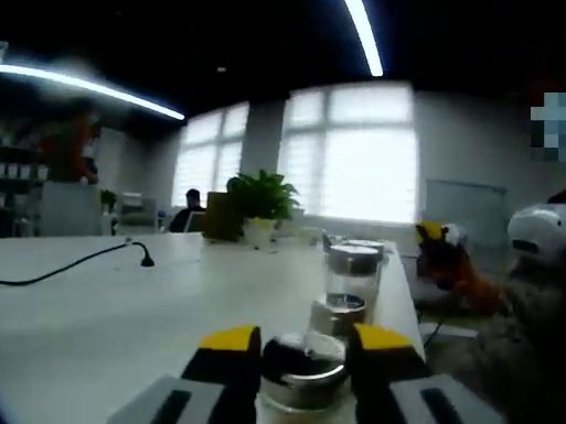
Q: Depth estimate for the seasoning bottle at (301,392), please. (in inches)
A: 3.3 in
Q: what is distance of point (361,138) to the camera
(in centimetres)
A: 254.6 cm
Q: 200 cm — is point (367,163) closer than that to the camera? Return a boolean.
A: False
